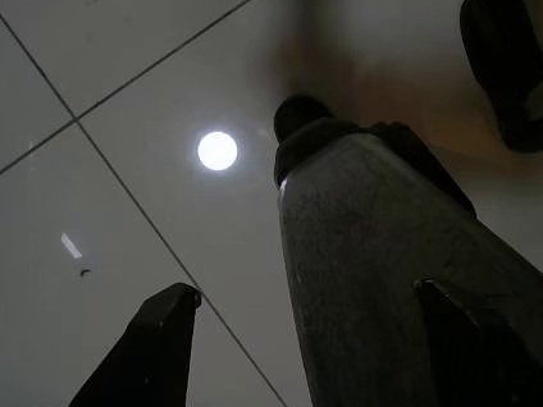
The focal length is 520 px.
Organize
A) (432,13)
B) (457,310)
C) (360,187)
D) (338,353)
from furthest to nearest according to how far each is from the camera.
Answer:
(432,13)
(360,187)
(338,353)
(457,310)

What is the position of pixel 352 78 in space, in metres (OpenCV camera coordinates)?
(0.092, -0.140, 0.595)

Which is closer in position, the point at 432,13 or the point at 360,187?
the point at 360,187

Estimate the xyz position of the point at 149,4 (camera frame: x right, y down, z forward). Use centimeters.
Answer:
(-13.1, -21.4, 57.2)

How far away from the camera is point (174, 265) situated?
650mm

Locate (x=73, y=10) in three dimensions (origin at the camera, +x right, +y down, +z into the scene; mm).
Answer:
(-215, -210, 577)

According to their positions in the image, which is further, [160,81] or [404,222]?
[160,81]

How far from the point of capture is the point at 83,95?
603 millimetres

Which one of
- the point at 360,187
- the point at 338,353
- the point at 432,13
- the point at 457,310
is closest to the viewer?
the point at 457,310

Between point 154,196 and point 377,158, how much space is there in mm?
452

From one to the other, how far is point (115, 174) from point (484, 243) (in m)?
0.548

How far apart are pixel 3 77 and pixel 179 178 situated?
22.5cm

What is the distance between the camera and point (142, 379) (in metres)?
0.077

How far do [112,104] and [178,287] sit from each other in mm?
546

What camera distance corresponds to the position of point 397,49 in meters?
0.587

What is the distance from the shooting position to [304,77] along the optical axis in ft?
1.955

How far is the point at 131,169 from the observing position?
0.628 m

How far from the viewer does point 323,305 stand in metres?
0.145

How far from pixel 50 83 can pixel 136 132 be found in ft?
0.355

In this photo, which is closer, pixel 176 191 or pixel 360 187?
pixel 360 187

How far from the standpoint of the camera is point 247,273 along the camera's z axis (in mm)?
662

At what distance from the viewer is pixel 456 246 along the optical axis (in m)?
0.139

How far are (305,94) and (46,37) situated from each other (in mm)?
294
